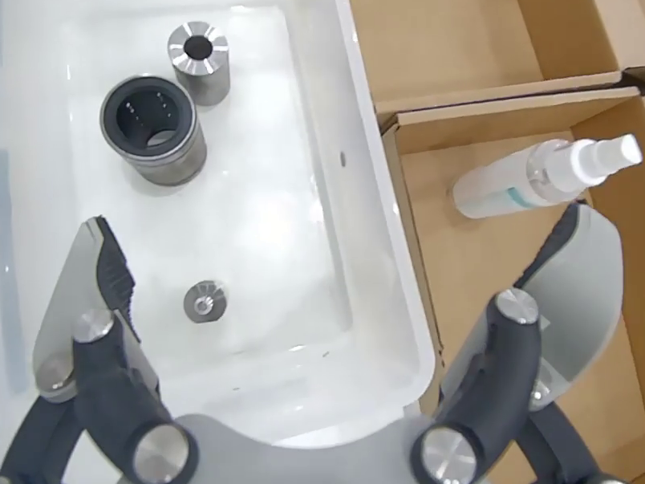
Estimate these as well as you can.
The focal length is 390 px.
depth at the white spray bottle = 21.5 cm
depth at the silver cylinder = 24.5 cm
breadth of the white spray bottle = 3.8 cm
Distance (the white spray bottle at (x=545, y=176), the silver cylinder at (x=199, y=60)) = 22.2 cm
